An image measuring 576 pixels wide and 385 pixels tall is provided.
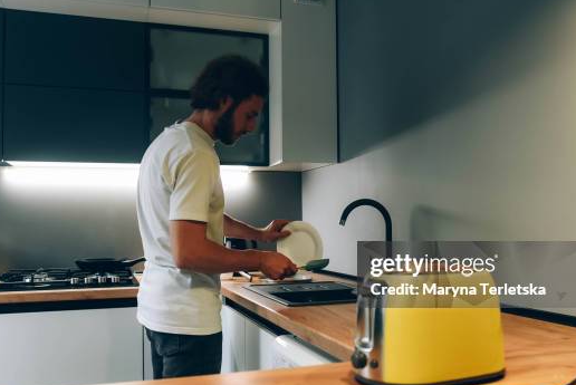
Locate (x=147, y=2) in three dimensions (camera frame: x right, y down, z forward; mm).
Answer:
(-623, -844, 2512)

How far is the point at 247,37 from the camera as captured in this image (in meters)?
2.84

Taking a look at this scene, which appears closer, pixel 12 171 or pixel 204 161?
pixel 204 161

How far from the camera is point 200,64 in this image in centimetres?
277

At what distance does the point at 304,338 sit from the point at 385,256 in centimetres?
84

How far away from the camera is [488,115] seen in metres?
1.66

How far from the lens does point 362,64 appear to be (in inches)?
98.9

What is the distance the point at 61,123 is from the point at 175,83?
555 mm

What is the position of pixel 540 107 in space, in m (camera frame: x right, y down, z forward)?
(0.66, -0.22, 1.46)

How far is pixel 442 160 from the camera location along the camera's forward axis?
1886 mm

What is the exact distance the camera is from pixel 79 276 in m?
2.44

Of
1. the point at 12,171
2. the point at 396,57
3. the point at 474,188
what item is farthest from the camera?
the point at 12,171

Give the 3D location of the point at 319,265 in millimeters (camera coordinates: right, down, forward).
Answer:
(102, 232, 1789)

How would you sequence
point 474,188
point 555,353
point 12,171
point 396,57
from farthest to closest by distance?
point 12,171 > point 396,57 > point 474,188 > point 555,353

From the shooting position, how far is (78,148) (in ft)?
8.28

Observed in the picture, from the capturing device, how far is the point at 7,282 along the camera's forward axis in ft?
7.44

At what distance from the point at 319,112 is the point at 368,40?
456 millimetres

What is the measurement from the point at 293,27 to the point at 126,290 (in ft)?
4.78

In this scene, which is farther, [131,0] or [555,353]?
[131,0]

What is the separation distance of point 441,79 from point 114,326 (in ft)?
5.05

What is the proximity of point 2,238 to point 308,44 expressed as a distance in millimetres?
1722

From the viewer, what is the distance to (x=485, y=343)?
0.85 meters

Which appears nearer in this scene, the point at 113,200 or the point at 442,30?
the point at 442,30
